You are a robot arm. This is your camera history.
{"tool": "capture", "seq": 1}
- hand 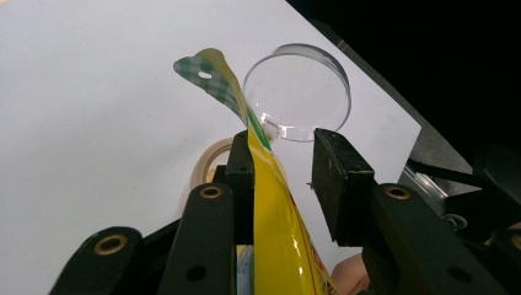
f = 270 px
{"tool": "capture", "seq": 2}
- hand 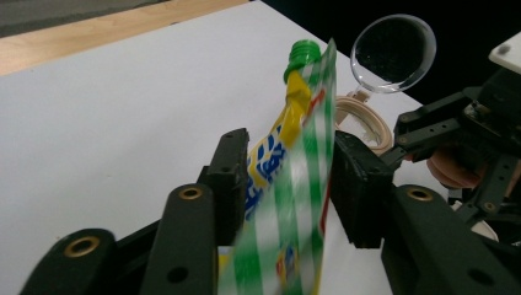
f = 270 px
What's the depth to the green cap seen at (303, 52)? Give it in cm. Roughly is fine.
It's roughly 12 cm from the lens.

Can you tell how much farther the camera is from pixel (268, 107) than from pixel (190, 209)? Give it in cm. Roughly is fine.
32 cm, approximately.

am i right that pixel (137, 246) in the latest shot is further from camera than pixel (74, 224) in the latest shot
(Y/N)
N.

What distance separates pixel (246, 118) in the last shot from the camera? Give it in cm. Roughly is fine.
Roughly 35 cm from the viewpoint.

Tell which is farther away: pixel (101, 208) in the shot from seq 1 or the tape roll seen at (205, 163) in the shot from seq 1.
The farther one is pixel (101, 208) in the shot from seq 1.

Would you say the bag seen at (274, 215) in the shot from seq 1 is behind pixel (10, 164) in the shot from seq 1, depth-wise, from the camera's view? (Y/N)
N.

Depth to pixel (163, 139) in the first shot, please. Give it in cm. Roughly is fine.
Depth: 30 cm.

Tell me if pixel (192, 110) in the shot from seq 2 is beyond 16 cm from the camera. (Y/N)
Y.

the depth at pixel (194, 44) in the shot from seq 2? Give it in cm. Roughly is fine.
Somewhere near 42 cm.

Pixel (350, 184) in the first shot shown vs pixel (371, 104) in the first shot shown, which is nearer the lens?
Pixel (350, 184) in the first shot shown, I think.

